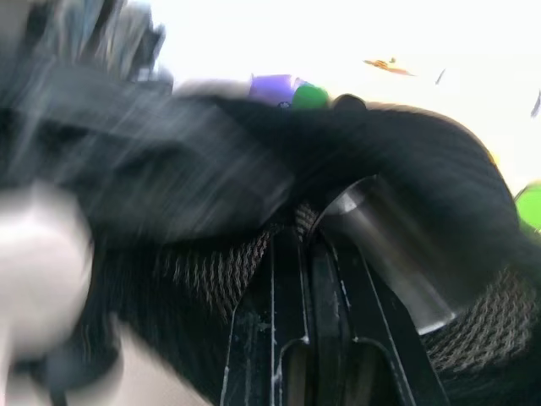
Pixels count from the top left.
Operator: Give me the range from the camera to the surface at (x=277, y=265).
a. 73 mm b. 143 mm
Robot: a
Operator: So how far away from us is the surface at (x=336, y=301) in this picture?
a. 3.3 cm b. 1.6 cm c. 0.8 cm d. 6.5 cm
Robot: d
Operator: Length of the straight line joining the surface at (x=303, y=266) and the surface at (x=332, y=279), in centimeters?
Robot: 0.7 cm.
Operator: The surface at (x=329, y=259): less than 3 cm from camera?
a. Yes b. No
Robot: b
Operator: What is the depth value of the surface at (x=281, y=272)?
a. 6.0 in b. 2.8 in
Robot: b
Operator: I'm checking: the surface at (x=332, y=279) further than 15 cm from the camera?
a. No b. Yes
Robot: a
